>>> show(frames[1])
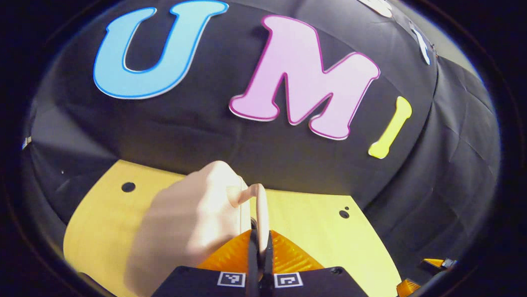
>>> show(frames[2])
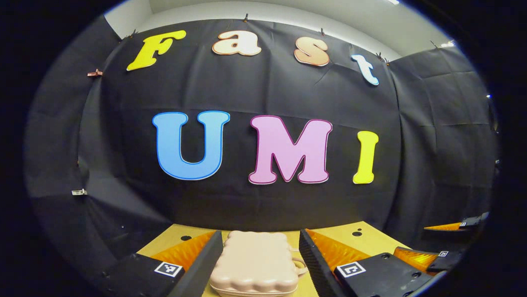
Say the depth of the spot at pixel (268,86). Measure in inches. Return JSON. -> {"result_in": 25.6}
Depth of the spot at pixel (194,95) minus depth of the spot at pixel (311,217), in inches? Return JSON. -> {"result_in": -3.8}
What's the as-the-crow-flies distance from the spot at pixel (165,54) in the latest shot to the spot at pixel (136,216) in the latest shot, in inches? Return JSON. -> {"result_in": 38.7}
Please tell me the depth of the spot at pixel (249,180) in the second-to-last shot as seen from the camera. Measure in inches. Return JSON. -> {"result_in": 22.6}
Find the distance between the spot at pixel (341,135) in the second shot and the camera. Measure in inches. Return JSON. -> {"result_in": 27.2}
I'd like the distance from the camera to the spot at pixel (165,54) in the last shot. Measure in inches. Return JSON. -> {"result_in": 22.4}
